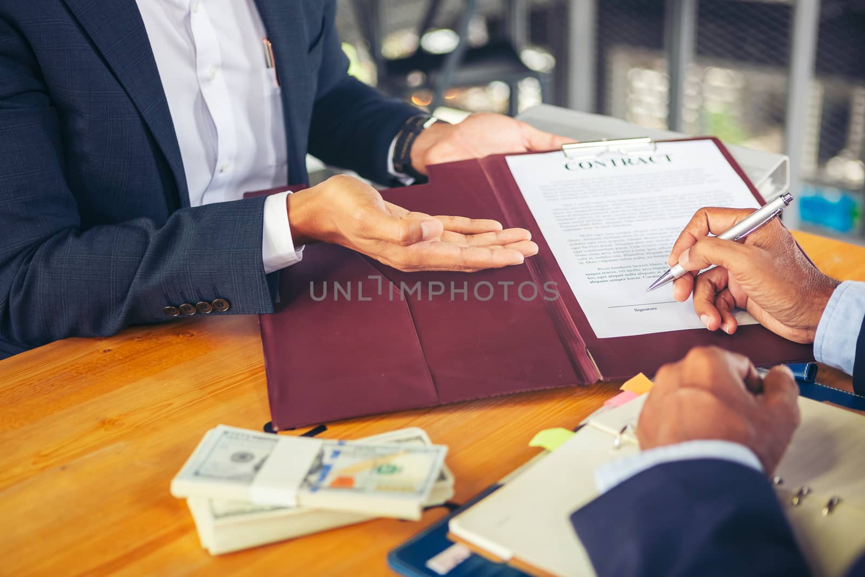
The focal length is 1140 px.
The z-distance from the camera to the silver pen seen at column 734, row 233 is 0.895 meters.
The camera sees the contract document at a depth of 0.960 meters.
The depth at the light blue shirt cuff seen at column 669, row 456 is 0.691 meters.
